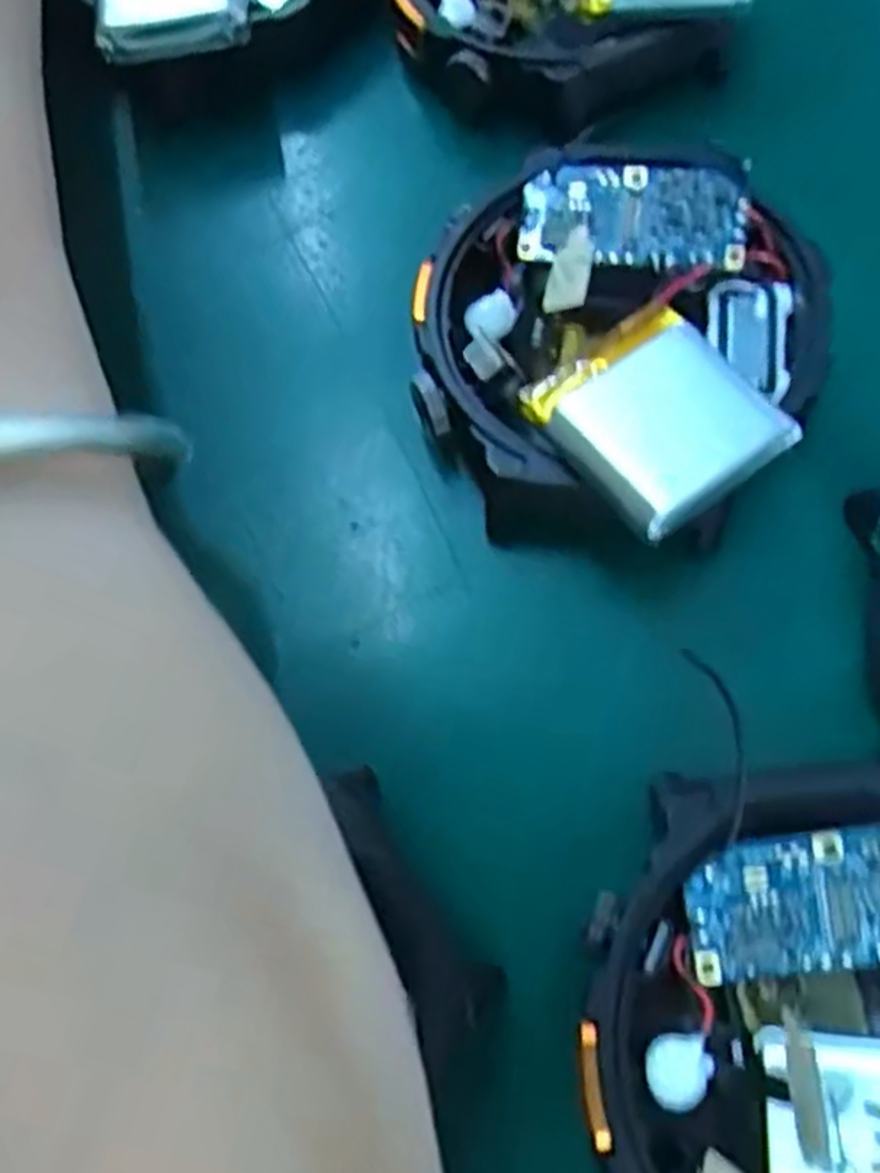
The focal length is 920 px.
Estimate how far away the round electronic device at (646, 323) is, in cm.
10.8
